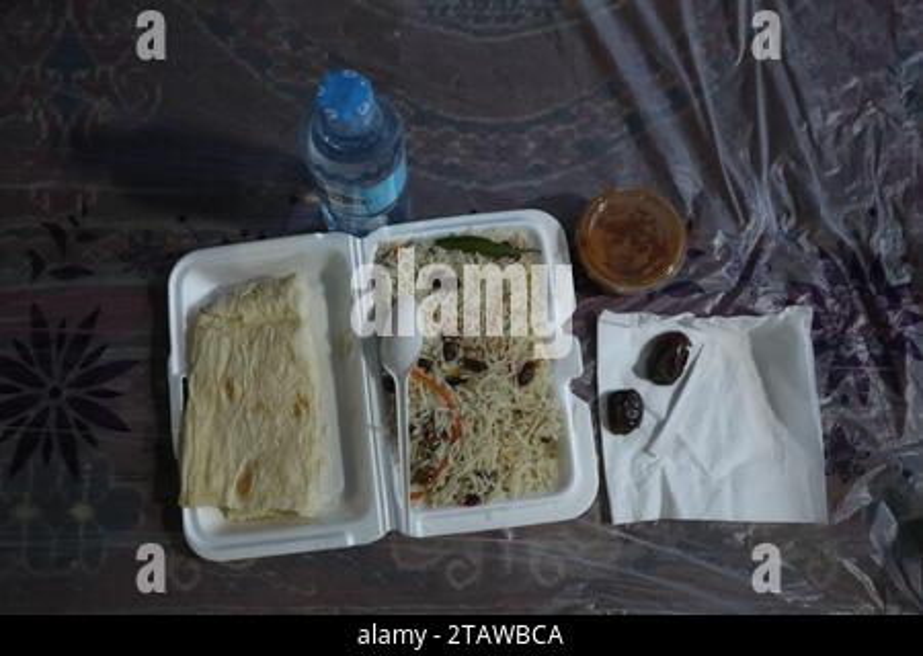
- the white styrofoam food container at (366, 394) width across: 314 mm
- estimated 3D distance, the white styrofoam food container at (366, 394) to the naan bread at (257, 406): 73 mm
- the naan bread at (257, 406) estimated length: 157 mm
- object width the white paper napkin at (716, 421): 161 mm
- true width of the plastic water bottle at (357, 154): 63 mm
